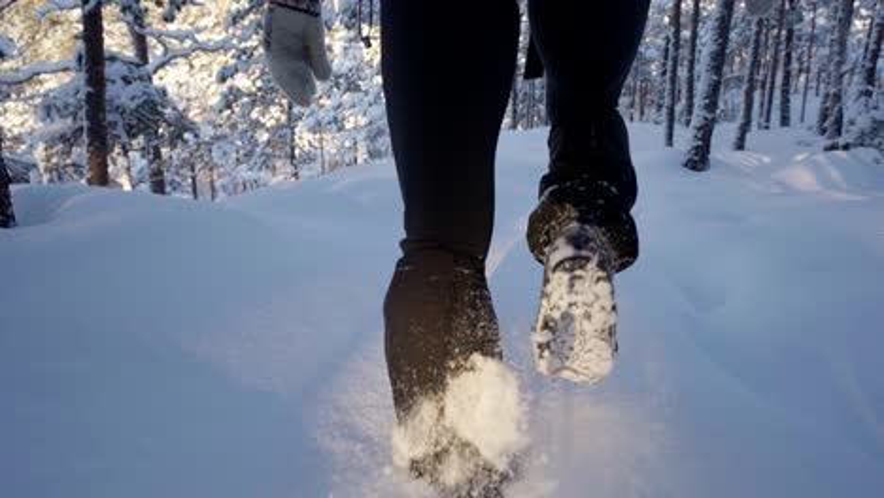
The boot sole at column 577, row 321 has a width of 0.108 metres.
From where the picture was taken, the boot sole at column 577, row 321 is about 0.933 metres away.
